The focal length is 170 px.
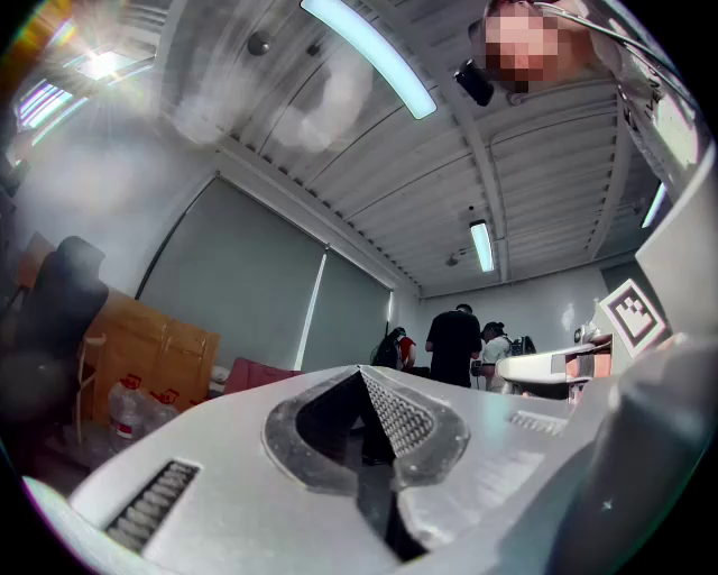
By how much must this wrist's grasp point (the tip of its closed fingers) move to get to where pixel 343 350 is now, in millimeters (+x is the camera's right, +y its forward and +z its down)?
(-209, 2176, 864)

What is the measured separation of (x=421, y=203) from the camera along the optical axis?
1955 millimetres

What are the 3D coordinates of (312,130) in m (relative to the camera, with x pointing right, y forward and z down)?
(-0.454, 1.305, -1.541)

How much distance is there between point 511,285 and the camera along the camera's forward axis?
2791 mm

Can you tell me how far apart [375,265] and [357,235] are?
2.184 feet

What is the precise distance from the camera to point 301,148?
1490 millimetres

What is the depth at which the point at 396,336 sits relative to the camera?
1.828 meters

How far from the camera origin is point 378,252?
291.3cm

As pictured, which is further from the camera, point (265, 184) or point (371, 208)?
point (371, 208)

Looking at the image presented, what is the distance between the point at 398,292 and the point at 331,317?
5.771ft

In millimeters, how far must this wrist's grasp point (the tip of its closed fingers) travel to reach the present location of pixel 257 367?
1514

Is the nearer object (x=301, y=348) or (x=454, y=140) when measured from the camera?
(x=454, y=140)

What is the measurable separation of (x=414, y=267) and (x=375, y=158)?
7.327ft

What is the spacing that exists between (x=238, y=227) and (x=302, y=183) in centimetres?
95.8

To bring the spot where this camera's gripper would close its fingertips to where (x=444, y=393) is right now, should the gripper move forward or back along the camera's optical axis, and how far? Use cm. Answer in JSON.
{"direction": "back", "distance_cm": 4.8}

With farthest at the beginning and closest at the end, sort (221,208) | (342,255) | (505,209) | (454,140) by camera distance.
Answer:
(342,255) → (505,209) → (221,208) → (454,140)

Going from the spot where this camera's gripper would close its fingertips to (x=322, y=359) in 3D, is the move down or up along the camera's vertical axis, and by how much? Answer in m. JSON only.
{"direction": "down", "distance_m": 0.878}

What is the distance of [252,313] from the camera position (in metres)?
1.538

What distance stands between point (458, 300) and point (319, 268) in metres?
3.080

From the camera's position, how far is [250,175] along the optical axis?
1559mm

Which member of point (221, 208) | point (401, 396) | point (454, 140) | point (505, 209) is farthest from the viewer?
point (505, 209)

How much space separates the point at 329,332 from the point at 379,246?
5.448 feet

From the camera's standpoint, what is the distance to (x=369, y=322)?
9.255 feet

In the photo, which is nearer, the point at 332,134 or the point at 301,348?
the point at 332,134

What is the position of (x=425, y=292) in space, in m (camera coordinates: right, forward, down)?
(1.654, 3.983, 0.167)

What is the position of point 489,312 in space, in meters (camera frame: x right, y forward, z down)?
(2.662, 2.911, 0.549)

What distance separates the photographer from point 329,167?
66.46 inches
